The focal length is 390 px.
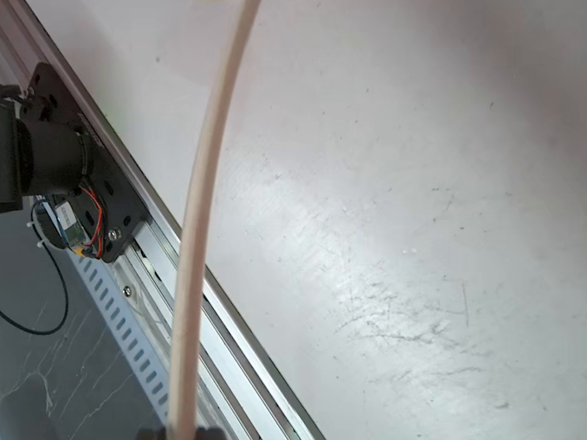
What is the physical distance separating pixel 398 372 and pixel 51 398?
1.296 feet

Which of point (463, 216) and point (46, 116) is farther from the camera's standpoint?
point (46, 116)

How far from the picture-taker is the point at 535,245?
226mm

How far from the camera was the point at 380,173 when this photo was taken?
25.0 centimetres

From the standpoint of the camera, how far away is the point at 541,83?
0.721 feet

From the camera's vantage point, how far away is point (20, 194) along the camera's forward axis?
26.4 centimetres

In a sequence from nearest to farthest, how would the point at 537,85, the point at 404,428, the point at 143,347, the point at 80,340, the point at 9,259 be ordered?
the point at 537,85
the point at 404,428
the point at 143,347
the point at 80,340
the point at 9,259

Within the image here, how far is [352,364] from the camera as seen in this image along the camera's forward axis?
10.46 inches

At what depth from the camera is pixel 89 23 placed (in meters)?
0.336

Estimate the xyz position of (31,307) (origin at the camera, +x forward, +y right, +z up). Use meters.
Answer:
(0.415, -0.319, -0.100)

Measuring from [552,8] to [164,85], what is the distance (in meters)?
0.236

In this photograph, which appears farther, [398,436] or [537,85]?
[398,436]

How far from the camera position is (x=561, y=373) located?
0.226 metres

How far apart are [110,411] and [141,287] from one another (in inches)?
5.52

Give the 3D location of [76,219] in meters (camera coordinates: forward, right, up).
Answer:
(0.348, -0.214, 0.001)

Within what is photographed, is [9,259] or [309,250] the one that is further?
[9,259]

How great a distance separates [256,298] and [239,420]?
0.307 feet

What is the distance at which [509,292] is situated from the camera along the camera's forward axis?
23.1 centimetres

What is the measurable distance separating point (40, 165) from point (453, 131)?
0.296 meters

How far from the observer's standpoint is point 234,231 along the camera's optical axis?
0.959 feet

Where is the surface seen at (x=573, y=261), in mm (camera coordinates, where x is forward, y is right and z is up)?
(221, 124, -19)

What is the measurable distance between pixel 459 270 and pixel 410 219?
3.4 centimetres

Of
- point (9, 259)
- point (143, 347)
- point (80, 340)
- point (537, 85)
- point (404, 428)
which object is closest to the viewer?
point (537, 85)
